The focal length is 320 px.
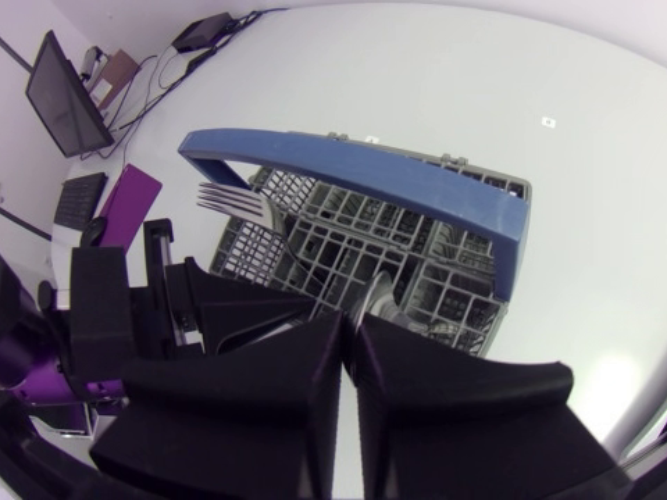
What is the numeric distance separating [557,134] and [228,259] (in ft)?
1.27

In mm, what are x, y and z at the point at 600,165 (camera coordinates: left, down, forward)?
(-308, -94, 258)

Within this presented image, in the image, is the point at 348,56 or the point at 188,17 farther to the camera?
the point at 188,17

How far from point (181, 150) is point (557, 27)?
60.0 centimetres

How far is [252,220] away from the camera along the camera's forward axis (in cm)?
17.6

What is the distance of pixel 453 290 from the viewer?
175mm

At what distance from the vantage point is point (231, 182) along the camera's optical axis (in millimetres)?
241

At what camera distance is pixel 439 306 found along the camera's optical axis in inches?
6.81

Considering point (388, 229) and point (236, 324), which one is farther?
point (388, 229)

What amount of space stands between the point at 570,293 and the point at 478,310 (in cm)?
16.0

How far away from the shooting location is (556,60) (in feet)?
1.05

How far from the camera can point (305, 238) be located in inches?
9.09

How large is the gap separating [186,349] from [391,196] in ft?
0.42

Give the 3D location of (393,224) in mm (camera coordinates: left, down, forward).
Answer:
(-40, -17, 207)

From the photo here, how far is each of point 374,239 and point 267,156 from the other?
9.8 centimetres

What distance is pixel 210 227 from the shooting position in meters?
0.45

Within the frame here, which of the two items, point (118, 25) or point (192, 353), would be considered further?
point (118, 25)

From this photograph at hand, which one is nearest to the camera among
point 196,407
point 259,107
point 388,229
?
point 196,407

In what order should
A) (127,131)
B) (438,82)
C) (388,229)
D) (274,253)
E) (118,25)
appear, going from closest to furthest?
(388,229)
(274,253)
(438,82)
(127,131)
(118,25)

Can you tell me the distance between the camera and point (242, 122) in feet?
1.69

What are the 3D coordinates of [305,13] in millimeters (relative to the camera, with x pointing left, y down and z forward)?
(80, -577, 613)

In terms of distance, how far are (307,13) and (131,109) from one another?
68.8cm

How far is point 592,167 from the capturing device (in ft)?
0.86
